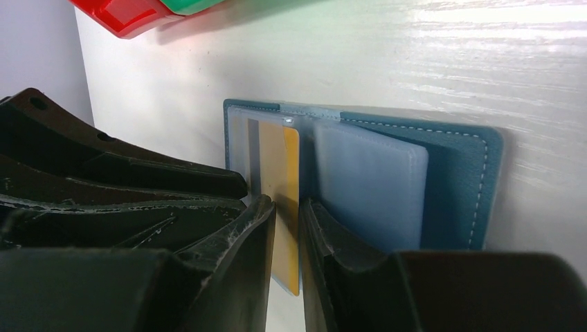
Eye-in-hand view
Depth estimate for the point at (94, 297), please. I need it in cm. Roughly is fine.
3 cm
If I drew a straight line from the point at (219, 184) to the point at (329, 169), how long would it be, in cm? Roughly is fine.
7 cm
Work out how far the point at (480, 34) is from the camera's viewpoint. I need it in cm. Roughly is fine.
9 cm
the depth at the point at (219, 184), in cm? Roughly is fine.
17 cm
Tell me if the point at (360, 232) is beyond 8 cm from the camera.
yes
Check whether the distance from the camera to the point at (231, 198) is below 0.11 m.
no
